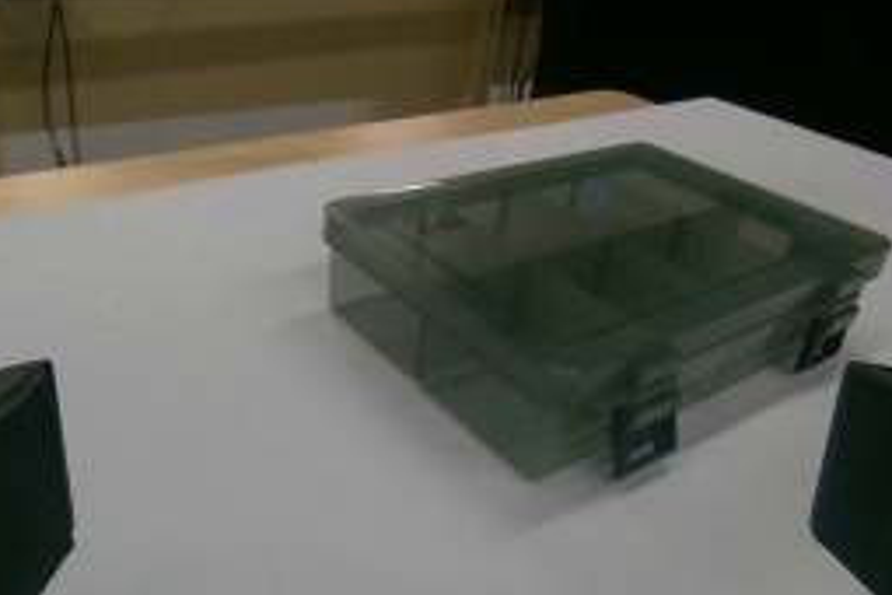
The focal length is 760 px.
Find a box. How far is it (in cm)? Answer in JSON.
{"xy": [578, 288], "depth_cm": 26.8}
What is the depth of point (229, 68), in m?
1.598
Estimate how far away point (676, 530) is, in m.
0.235
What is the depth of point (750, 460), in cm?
26.4
